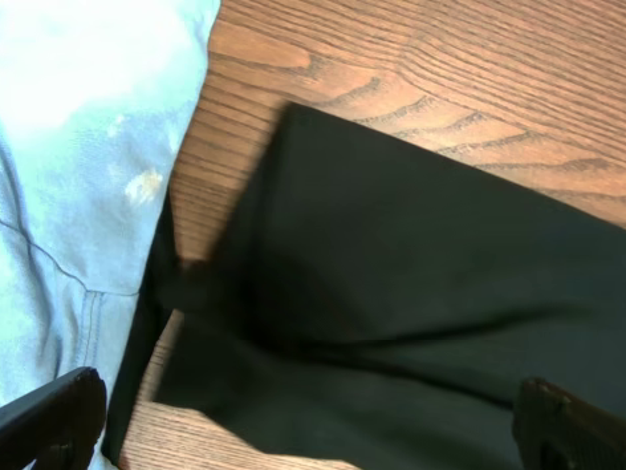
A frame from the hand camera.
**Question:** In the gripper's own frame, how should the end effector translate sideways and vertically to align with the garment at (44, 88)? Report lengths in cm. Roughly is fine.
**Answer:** left 12, up 5

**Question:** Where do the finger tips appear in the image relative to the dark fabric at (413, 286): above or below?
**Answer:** below

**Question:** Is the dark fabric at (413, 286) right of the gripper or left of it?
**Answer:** right

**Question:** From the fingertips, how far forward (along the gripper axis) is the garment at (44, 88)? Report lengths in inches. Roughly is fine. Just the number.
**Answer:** 5

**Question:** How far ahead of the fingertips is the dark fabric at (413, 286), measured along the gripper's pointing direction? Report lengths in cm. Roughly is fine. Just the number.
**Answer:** 15

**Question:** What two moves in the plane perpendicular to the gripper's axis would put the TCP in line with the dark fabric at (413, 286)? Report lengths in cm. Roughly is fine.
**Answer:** right 6, down 6

